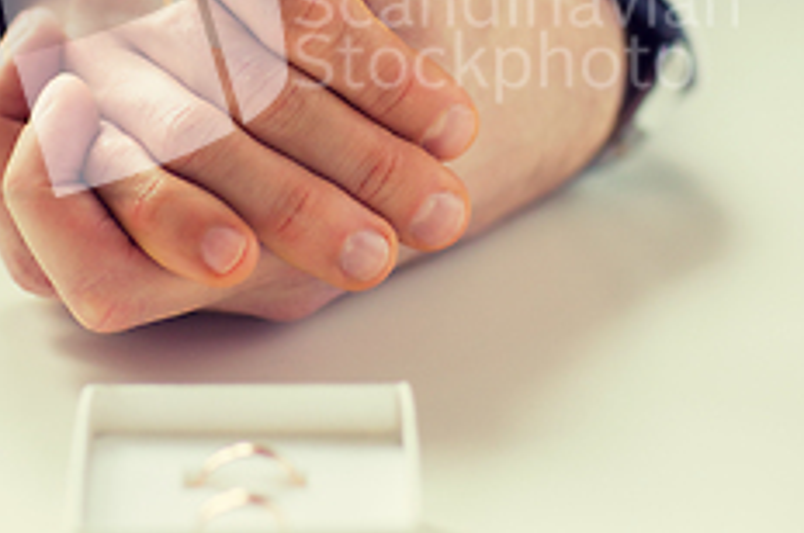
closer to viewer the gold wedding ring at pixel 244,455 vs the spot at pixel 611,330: gold wedding ring at pixel 244,455
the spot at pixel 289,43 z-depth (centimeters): 49.4
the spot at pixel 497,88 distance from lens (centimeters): 53.7
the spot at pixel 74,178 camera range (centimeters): 47.7
